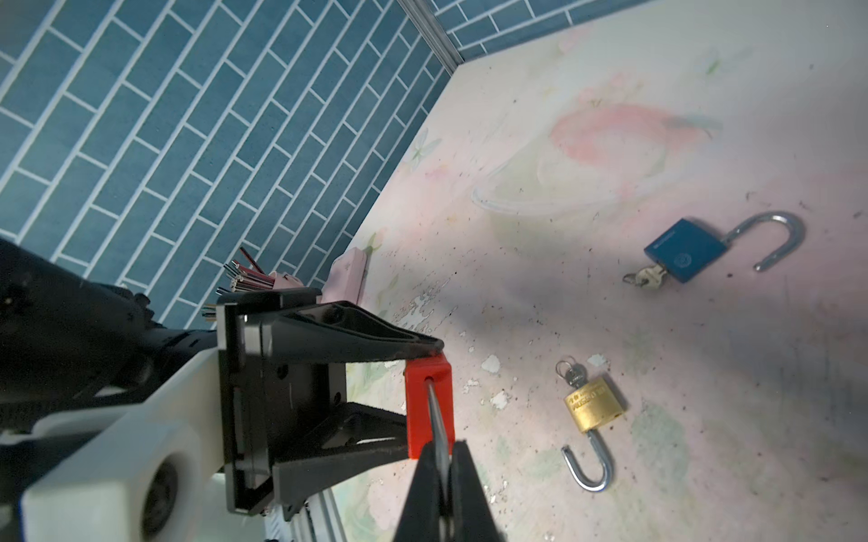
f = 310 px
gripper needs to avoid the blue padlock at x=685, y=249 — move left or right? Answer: Left.
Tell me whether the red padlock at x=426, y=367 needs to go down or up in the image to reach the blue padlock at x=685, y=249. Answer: Up.
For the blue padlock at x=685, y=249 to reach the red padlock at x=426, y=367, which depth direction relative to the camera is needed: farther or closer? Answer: Closer.
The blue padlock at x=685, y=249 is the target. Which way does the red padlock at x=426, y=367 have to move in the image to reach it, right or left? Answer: Right.
